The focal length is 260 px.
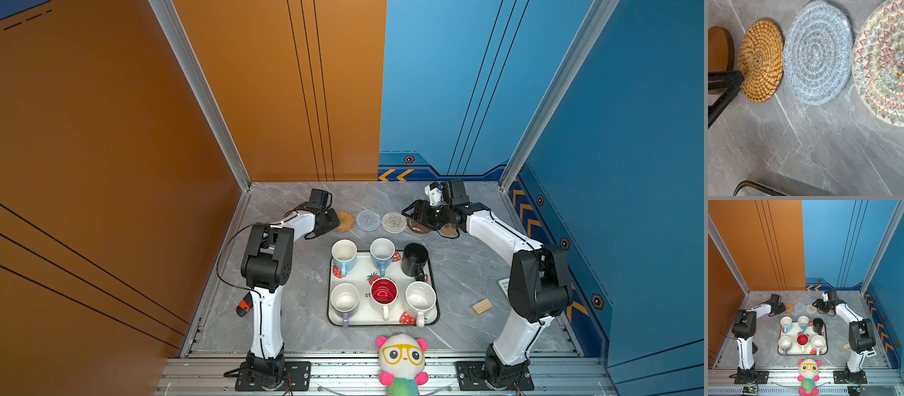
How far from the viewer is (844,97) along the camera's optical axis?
26.8cm

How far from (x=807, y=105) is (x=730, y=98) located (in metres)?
0.119

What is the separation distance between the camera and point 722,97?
1.162ft

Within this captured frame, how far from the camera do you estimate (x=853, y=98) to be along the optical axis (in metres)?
0.260

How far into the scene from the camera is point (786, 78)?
1.054 feet

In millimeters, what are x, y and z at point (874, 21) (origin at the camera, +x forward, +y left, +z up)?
(235, -63, 66)

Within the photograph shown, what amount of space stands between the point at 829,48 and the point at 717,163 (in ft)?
0.946

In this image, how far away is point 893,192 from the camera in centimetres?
22.8

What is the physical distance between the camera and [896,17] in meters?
0.221

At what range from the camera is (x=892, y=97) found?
0.728 feet

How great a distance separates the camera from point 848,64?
0.842 ft

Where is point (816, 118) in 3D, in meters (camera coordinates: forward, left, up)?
(0.296, -0.012, -0.021)

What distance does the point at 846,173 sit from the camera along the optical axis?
26.5 centimetres

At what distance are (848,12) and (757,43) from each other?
154 millimetres

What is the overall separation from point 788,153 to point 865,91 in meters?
0.134

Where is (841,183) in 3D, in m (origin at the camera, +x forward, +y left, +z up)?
(0.268, -0.037, -0.080)

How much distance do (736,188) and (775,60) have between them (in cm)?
17.6
